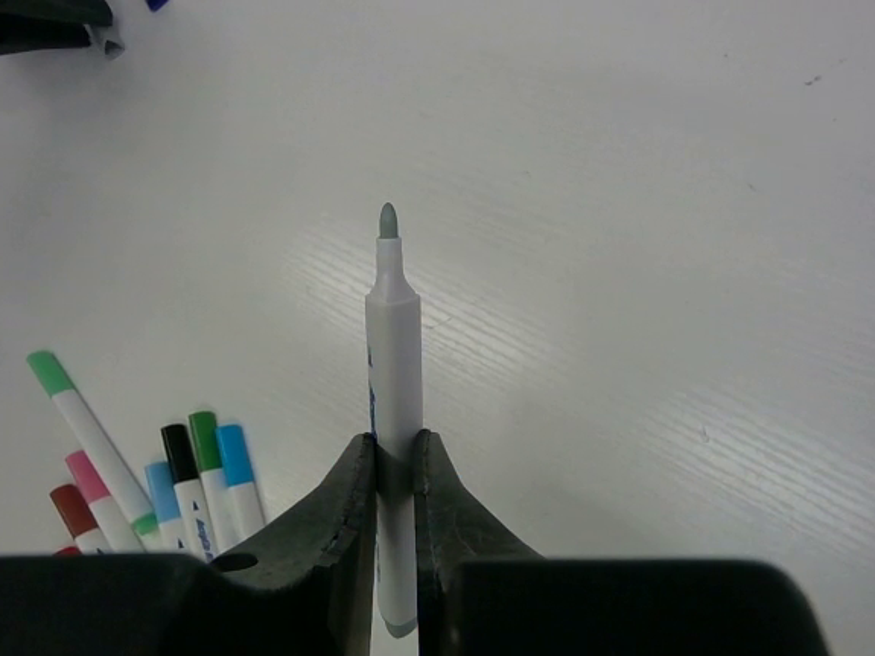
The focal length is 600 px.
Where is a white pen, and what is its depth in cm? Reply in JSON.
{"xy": [394, 379], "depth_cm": 13.6}
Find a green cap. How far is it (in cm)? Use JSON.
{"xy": [43, 361], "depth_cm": 33.1}
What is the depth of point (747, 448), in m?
0.240
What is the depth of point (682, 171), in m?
0.257
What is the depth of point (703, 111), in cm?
25.7
